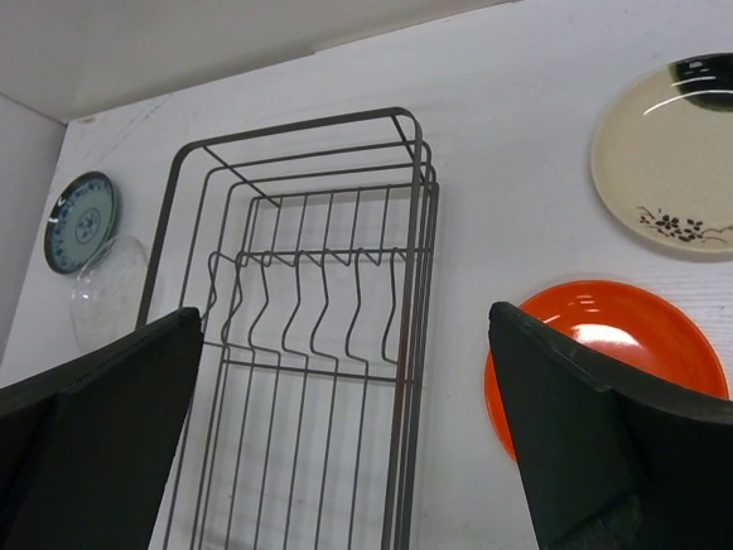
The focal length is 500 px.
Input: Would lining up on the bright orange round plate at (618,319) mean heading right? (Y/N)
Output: Y.
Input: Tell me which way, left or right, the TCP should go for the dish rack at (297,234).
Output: left
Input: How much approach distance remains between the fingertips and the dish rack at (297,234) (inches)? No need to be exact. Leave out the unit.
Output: 10
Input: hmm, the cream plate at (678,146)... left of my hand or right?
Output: right
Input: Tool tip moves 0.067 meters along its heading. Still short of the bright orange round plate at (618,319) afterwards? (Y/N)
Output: Y.
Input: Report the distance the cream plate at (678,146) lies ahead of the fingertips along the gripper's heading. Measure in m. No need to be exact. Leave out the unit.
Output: 0.21
